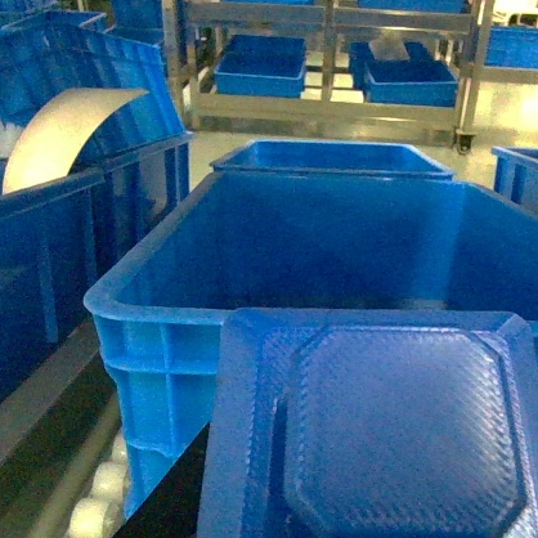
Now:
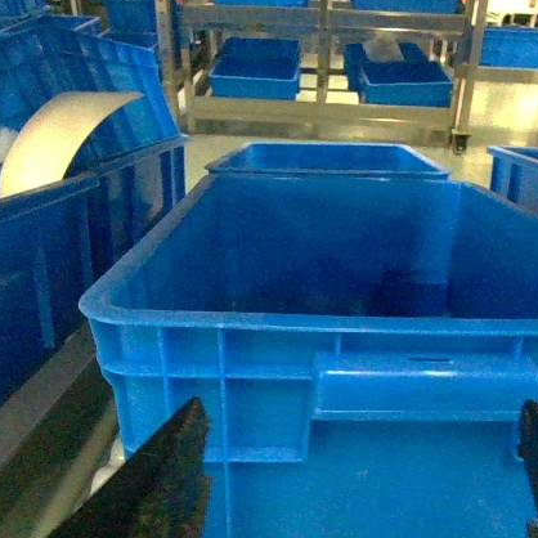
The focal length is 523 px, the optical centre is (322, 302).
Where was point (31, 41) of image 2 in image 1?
[37, 37]
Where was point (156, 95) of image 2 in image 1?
[161, 92]
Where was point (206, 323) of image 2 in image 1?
[209, 321]
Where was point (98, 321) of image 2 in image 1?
[102, 317]
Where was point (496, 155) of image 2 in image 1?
[500, 155]
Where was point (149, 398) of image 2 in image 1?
[153, 394]
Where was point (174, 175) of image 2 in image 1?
[178, 172]
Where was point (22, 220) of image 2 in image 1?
[27, 216]
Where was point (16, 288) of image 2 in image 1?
[20, 283]
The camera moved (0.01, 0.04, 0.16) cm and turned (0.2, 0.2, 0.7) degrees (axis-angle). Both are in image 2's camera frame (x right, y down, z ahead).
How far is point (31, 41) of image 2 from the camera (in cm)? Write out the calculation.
Match in image 1: (37, 37)
Lens distortion: small
Corrected for the turn = (37, 37) rotated by (-0.2, -0.2, -0.7) degrees = (32, 42)
Shift in x = 32 − 31 = 1 px, too small to triangulate
Depth ≈ 60.2 cm
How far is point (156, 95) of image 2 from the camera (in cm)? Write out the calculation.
Match in image 1: (161, 92)
Lens distortion: small
Corrected for the turn = (161, 92) rotated by (-0.2, -0.2, -0.7) degrees = (157, 96)
Shift in x = 157 − 156 = 1 px, too small to triangulate
Depth ≈ 94.2 cm
